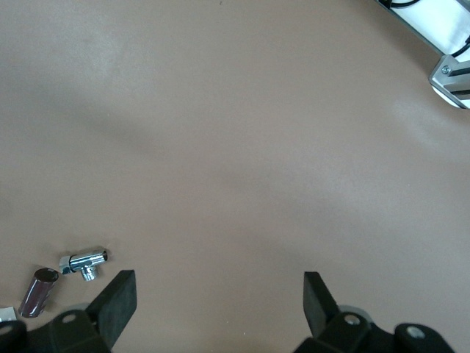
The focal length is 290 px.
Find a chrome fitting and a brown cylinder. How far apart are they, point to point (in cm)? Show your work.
Chrome fitting: pixel (84, 262), depth ≈ 38.5 cm
Brown cylinder: pixel (31, 308), depth ≈ 38.3 cm
Difference across the image ≈ 9.3 cm
Depth difference = 38.5 - 38.3 = 0.2 cm
Total distance = sqrt(difference across the image^2 + depth difference^2) = sqrt(9.3^2 + 0.2^2) = 9.3 cm
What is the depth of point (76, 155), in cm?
37.2
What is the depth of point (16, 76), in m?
0.346
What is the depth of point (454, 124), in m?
0.422
